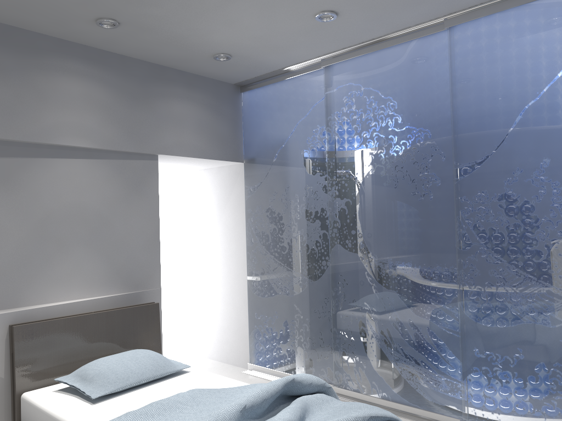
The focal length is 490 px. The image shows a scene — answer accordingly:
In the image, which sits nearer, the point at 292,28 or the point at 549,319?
the point at 549,319

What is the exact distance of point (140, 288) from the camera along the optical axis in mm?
3865

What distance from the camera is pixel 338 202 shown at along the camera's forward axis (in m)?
3.89

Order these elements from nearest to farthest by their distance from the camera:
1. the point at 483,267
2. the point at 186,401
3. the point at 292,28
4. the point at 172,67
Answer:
the point at 186,401 < the point at 483,267 < the point at 292,28 < the point at 172,67

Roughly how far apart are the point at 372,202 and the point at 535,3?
5.35 ft

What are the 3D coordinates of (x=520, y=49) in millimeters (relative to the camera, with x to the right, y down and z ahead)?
(1445, -975, 2936)

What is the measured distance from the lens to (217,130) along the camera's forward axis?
177 inches

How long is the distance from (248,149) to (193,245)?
1327 millimetres

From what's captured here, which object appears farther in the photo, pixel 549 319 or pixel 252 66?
pixel 252 66

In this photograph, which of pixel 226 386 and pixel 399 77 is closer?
pixel 226 386

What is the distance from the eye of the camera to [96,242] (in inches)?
142

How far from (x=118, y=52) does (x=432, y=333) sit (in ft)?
10.2

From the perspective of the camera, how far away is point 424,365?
3392 millimetres

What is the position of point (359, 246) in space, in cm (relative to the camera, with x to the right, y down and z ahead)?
(61, 28, 376)

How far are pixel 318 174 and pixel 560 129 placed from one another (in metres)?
1.82

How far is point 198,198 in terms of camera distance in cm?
522

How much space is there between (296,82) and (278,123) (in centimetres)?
39

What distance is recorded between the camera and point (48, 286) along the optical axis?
11.0ft

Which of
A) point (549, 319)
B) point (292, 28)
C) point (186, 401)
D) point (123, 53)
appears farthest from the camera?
point (123, 53)

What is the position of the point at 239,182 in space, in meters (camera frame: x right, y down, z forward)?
(-0.41, -0.28, 4.78)

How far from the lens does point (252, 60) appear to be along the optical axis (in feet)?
13.1

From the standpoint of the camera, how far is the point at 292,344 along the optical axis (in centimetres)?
427

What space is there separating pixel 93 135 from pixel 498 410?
3.32 metres
